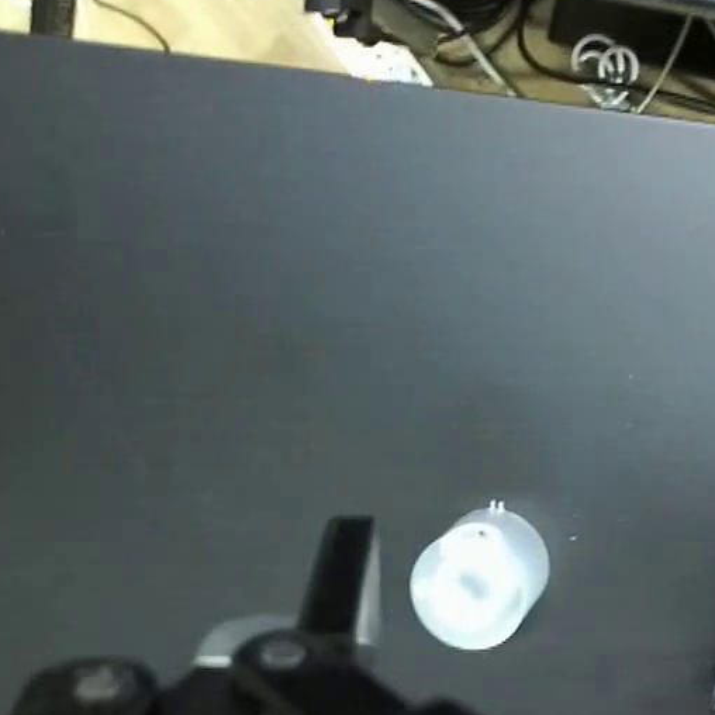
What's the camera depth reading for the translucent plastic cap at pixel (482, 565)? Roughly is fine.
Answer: 500 millimeters, roughly.
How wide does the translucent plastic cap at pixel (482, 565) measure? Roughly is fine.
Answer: roughly 77 millimeters
